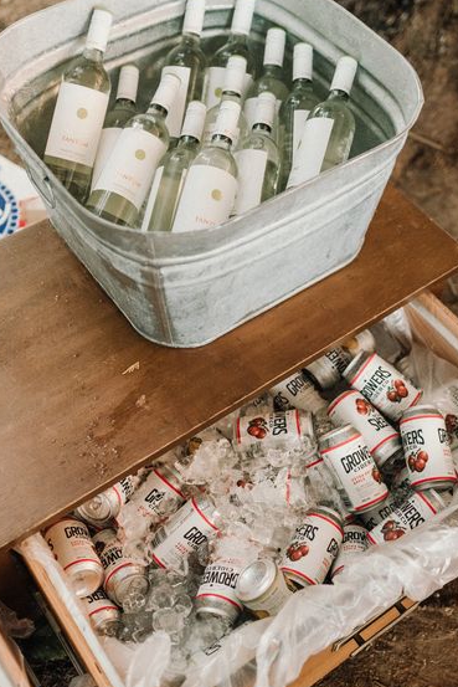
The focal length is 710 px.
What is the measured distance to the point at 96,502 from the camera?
1155 mm

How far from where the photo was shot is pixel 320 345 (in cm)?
110

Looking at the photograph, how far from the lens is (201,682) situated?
0.92 meters

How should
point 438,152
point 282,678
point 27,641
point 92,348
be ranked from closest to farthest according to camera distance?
point 282,678 → point 92,348 → point 27,641 → point 438,152

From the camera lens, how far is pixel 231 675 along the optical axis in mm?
920

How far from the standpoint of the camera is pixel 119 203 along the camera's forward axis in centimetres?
104

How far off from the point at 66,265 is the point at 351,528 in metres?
0.64

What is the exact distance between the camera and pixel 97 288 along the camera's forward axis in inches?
45.3

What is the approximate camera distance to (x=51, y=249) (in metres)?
1.20

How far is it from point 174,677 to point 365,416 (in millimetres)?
502

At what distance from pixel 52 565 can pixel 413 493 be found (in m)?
0.55

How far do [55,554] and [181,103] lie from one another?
0.76m

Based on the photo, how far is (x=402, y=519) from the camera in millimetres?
1088

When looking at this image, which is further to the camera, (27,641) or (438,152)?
(438,152)

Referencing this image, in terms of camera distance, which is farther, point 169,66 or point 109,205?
point 169,66

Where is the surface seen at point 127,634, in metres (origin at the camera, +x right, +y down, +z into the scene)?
(-0.15, 0.44, 1.09)

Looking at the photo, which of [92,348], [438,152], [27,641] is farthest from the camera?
[438,152]

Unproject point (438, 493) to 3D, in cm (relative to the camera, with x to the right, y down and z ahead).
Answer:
(33, 24, 113)

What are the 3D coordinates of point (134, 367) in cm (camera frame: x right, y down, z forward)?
(-14, 4, 107)

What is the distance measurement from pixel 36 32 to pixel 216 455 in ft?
2.42

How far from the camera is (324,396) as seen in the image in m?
1.33

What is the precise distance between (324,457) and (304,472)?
10cm

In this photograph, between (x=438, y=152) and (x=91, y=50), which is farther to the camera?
(x=438, y=152)
